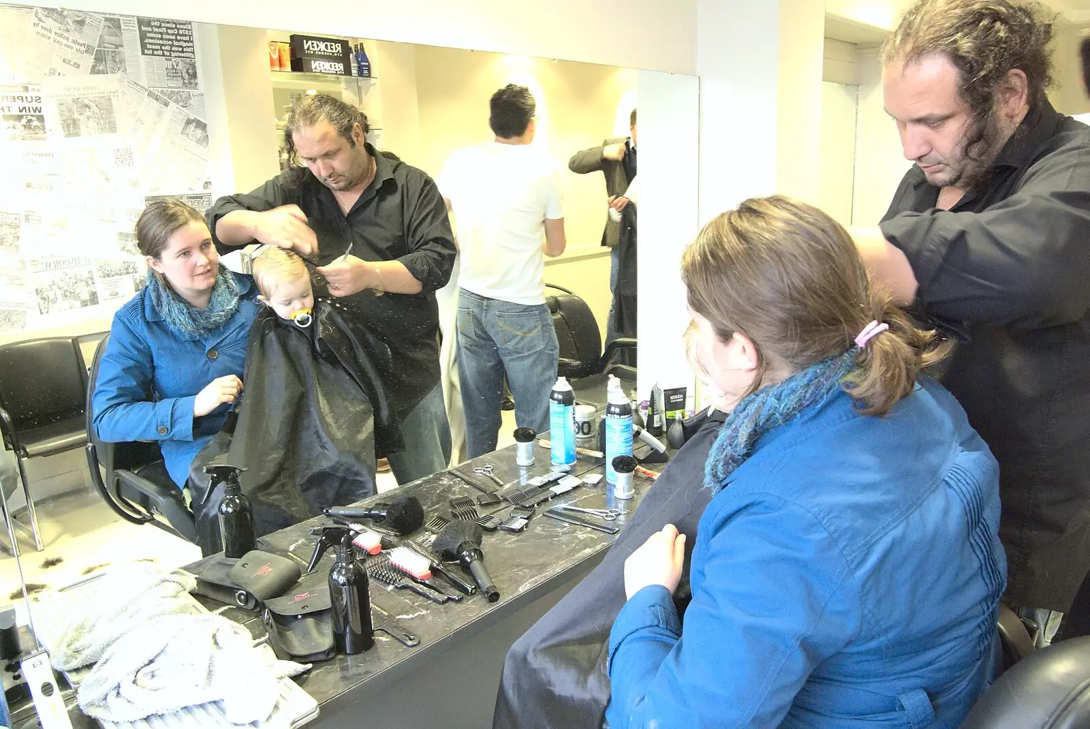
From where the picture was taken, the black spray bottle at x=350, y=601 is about one hundred forty-eight centimetres away.
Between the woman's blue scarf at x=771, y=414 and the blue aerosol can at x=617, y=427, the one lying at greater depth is the blue aerosol can.
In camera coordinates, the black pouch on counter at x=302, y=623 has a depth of one hundred fifty-four centimetres.
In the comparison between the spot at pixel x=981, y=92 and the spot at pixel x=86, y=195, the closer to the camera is the spot at pixel x=981, y=92.
